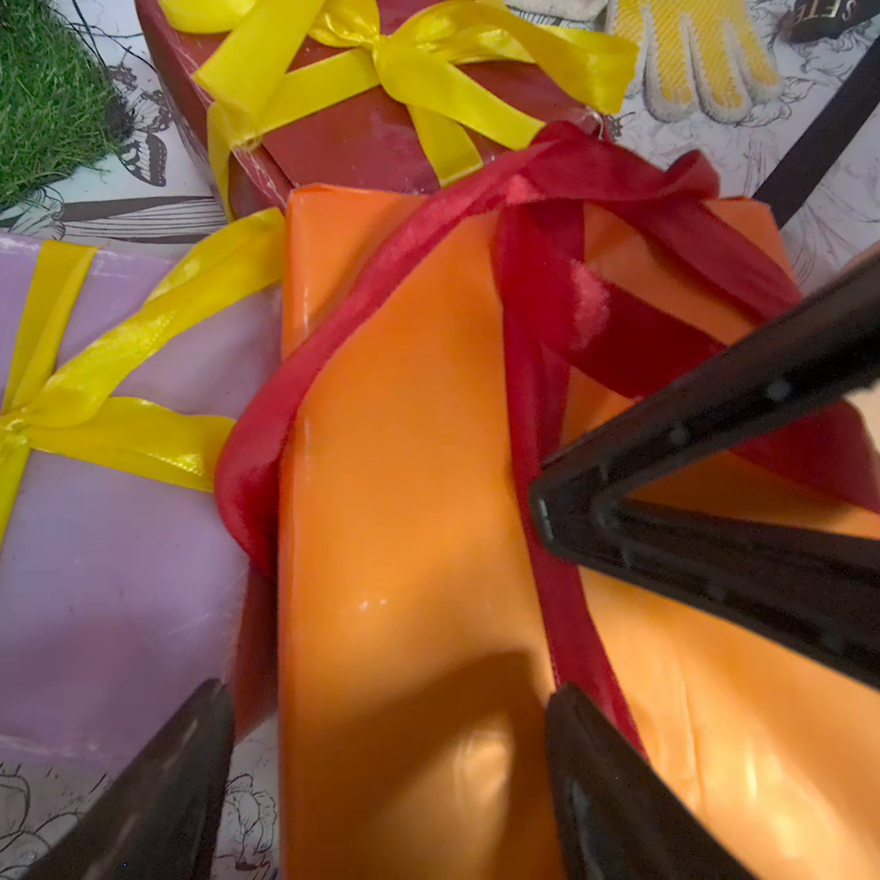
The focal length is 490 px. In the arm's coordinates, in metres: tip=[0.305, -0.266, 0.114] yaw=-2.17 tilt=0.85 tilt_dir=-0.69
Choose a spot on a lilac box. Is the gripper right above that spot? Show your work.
Lilac box: at (109, 628)
Where the gripper would land: (392, 709)
Gap right in the picture ≈ -0.065 m
Gap up in the picture ≈ 0.014 m
Picture right, in the arm's axes = (cos(yaw), sin(yaw)) = (cos(-2.17), sin(-2.17)) = (-0.564, -0.826)
Picture up, in the arm's axes = (-sin(yaw), cos(yaw)) = (0.826, -0.564)
Move = gap right * picture right + gap up * picture up = -0.065 * (-0.564, -0.826) + 0.014 * (0.826, -0.564) = (0.048, 0.046) m
Goal = tip + move = (0.305, -0.266) + (0.048, 0.046) = (0.353, -0.220) m
Length of the move = sqrt(0.048^2 + 0.046^2) = 0.066 m
Lined up (within 0.02 m)? 0.066 >= 0.02, so no
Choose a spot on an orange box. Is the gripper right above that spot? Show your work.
Orange box: at (828, 780)
Where the gripper would land: (392, 709)
Gap right in the picture ≈ 0.086 m
Gap up in the picture ≈ -0.013 m
Picture right, in the arm's axes = (cos(yaw), sin(yaw)) = (cos(-2.17), sin(-2.17)) = (-0.564, -0.826)
Picture up, in the arm's axes = (-sin(yaw), cos(yaw)) = (0.826, -0.564)
Move = gap right * picture right + gap up * picture up = 0.086 * (-0.564, -0.826) + (-0.013) * (0.826, -0.564) = (-0.059, -0.064) m
Goal = tip + move = (0.305, -0.266) + (-0.059, -0.064) = (0.246, -0.330) m
Length of the move = sqrt((-0.059)^2 + (-0.064)^2) = 0.087 m
Lined up (within 0.02 m)? 0.087 >= 0.02, so no
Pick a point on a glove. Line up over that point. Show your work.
Glove: at (705, 56)
Where the gripper would land: (392, 709)
Gap right in the picture ≈ 0.214 m
Gap up in the picture ≈ 0.340 m
Picture right, in the arm's axes = (cos(yaw), sin(yaw)) = (cos(-2.17), sin(-2.17)) = (-0.564, -0.826)
Picture up, in the arm's axes = (-sin(yaw), cos(yaw)) = (0.826, -0.564)
Move = gap right * picture right + gap up * picture up = 0.214 * (-0.564, -0.826) + 0.340 * (0.826, -0.564) = (0.160, -0.369) m
Goal = tip + move = (0.305, -0.266) + (0.160, -0.369) = (0.465, -0.635) m
Length of the move = sqrt(0.160^2 + (-0.369)^2) = 0.402 m
Lined up already (within 0.02 m)? 0.402 >= 0.02, so no
